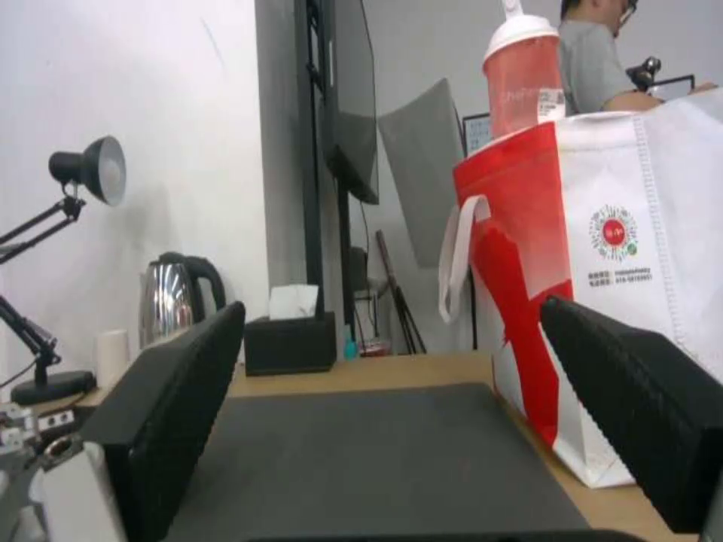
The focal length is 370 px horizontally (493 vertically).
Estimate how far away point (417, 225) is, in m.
2.010
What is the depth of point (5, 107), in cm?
106.3
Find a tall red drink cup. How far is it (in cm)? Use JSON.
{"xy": [523, 74], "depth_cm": 42.5}
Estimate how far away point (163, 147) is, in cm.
100.0
